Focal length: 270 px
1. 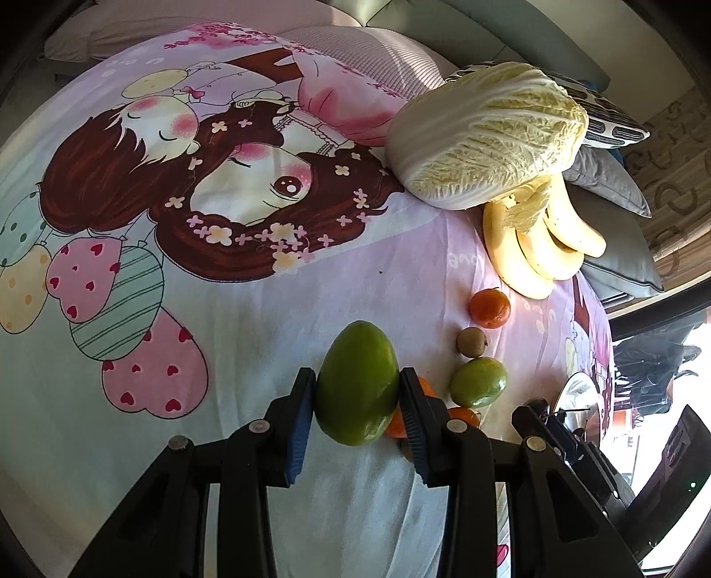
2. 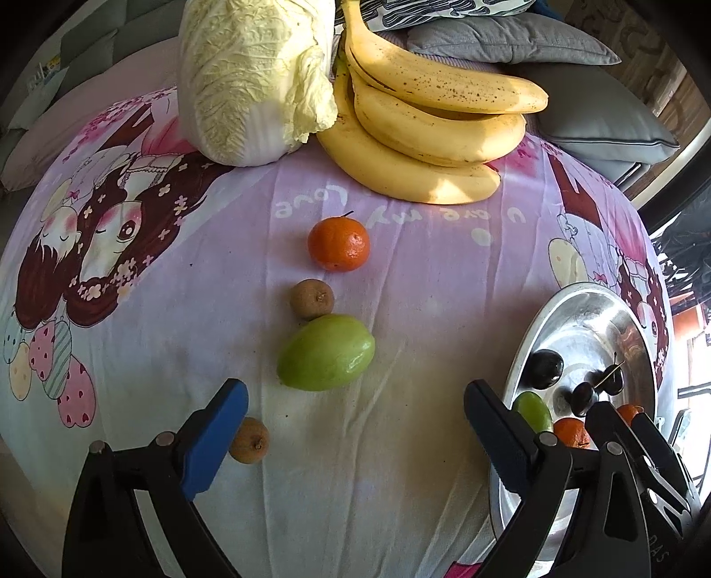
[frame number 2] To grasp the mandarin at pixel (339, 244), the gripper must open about 3.7 centimeters.
